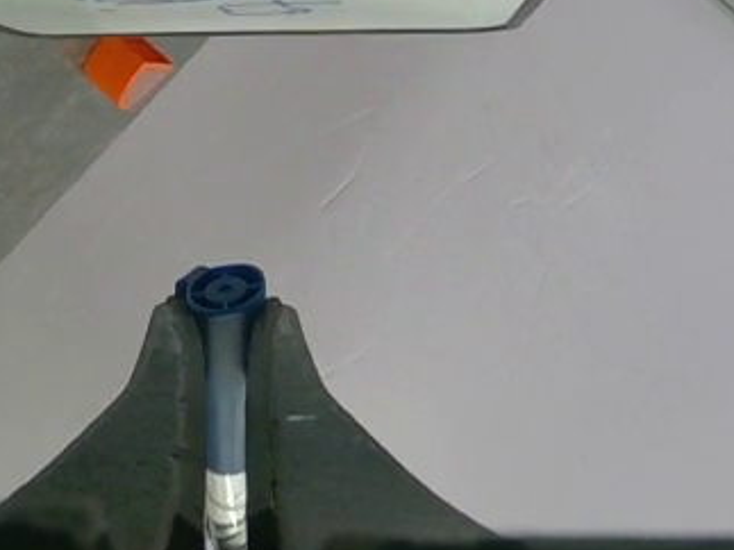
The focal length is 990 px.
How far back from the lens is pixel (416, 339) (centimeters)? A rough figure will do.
83
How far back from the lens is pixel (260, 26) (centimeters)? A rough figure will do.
39
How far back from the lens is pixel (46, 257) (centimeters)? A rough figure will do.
80
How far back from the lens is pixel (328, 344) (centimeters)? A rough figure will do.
82
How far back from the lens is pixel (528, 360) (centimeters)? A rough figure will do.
84
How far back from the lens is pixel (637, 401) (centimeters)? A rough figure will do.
85
